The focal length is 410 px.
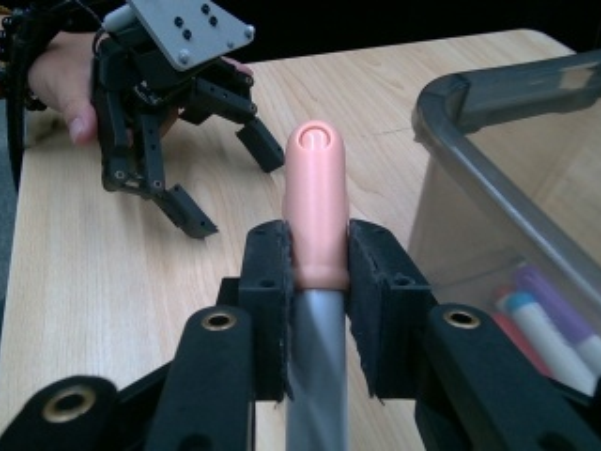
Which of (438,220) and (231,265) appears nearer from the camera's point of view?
(438,220)

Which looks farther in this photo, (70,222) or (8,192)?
(8,192)

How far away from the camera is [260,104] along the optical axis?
38.4cm

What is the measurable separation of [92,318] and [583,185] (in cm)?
30.3

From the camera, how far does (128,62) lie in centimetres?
23.8

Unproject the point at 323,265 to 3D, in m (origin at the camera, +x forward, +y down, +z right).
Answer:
(0.095, 0.009, 0.005)

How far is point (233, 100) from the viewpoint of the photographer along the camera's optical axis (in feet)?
0.95

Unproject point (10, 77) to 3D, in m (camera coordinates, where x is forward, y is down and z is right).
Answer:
(0.276, -0.104, -0.204)

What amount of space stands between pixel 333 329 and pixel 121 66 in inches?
8.57

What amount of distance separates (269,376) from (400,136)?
12.88 inches

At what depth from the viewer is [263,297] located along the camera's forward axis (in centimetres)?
7.1

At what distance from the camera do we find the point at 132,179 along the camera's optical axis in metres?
0.24

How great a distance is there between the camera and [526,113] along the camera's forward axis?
209mm

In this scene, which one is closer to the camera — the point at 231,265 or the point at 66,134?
the point at 231,265

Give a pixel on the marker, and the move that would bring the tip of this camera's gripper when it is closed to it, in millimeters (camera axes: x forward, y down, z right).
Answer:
[314, 209], offset (-10, -11, 0)

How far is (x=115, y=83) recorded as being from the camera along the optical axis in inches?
9.23

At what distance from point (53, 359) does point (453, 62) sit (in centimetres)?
46.9

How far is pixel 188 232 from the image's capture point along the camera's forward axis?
0.873 ft
